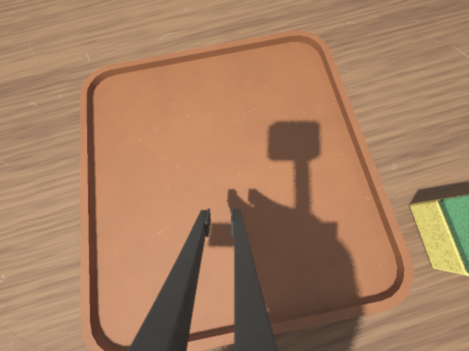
### How far do I shift left or right to line up with point x=343, y=130? I need it in cm. A rough figure will do.
right by 12

### Which ways, and how much each, should the gripper shift so its fingertips land on point x=8, y=124? I need it in cm. A rough figure will do.
left by 25, then up by 4, then forward by 12

### Is the tool tip left of point x=21, y=209?
No

### What is the remaining forward travel for the fingers to reach the tray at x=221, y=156? I need it in cm. A rough figure will do.
9

### How far should I advance the hand so its fingertips are level with point x=343, y=130? I need it in cm. A rough figure will do.
10

### Along the gripper's forward direction, how far do the fingertips have left to point x=21, y=209? I need it in cm. A rough figure will do.
6

### Work out whether, in its camera frame, the gripper shifts up or down to point straight at the tray.
up

